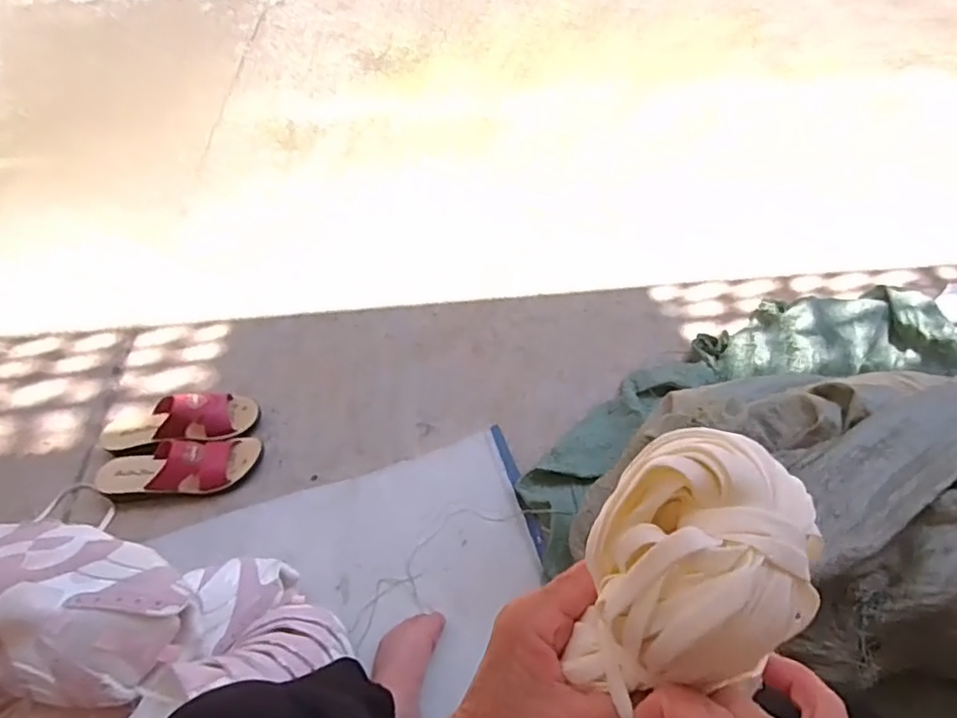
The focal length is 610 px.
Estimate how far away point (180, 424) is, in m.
0.948
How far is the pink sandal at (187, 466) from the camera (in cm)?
93.5
